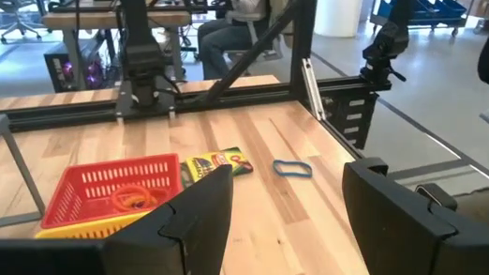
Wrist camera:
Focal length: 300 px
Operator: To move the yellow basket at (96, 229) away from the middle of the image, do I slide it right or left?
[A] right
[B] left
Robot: B
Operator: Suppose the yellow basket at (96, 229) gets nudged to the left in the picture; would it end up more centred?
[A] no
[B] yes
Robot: A
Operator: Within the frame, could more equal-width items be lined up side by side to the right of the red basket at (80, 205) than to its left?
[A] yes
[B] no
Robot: A
